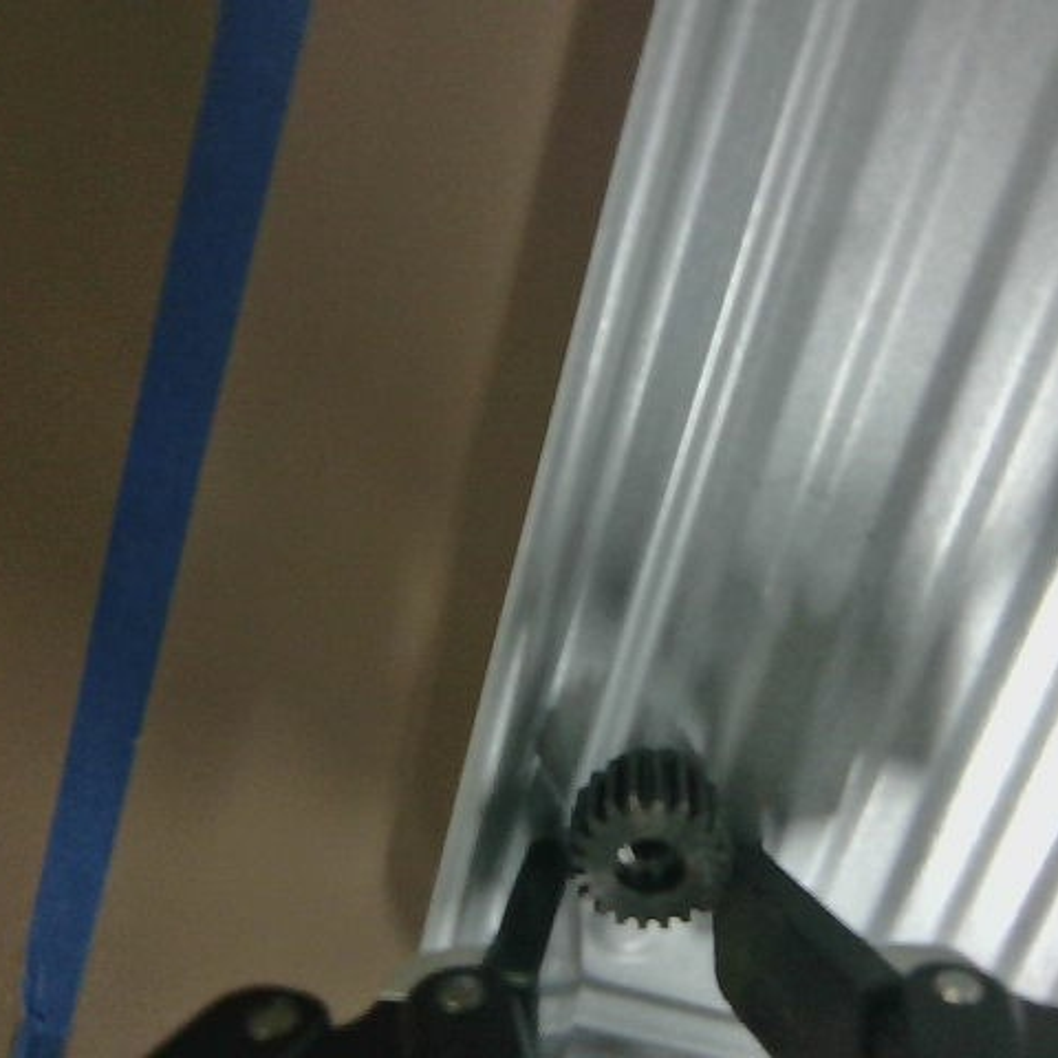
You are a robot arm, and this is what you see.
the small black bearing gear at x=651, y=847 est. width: 0.9 inches.
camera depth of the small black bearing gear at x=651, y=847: 5.7 inches.
